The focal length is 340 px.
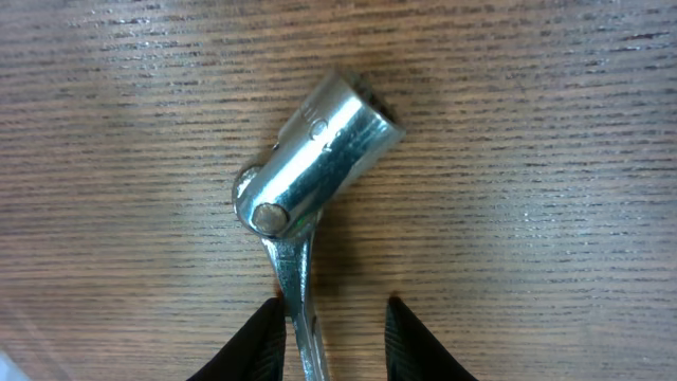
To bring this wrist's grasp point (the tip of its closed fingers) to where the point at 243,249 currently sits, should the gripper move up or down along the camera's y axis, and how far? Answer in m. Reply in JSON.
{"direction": "up", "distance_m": 0.020}

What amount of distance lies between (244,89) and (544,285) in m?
0.087

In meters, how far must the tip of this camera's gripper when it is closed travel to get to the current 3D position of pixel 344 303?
0.004

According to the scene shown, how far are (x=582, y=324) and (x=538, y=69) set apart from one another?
75 mm

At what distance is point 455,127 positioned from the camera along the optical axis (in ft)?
0.224

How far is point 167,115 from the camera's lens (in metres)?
0.071

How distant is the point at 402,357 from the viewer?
73 millimetres

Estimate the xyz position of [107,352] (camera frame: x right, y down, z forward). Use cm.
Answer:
(-7.7, 5.5, 11.5)

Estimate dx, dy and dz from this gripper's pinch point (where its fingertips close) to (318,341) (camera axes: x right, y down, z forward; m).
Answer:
(-0.005, 0.010, 0.006)

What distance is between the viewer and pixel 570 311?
0.092m

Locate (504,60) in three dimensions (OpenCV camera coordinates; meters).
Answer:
(0.030, -0.023, 0.061)

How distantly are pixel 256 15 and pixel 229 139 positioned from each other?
25 mm

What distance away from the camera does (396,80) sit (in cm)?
6.4

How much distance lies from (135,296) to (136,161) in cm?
4.6

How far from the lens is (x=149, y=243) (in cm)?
8.9

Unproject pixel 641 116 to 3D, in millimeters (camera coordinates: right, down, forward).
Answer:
(59, -14, 65)

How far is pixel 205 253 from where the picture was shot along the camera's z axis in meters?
0.089

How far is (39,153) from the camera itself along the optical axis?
0.253 ft

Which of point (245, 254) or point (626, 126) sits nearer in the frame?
point (626, 126)

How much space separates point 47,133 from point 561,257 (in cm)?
12.2

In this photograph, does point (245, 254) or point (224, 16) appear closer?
point (224, 16)

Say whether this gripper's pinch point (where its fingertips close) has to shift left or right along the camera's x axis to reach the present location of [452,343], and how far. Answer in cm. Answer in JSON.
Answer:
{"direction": "right", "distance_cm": 3.5}

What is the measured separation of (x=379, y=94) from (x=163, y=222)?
61 millimetres

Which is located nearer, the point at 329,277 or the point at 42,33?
the point at 42,33

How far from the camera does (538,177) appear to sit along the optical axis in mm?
73
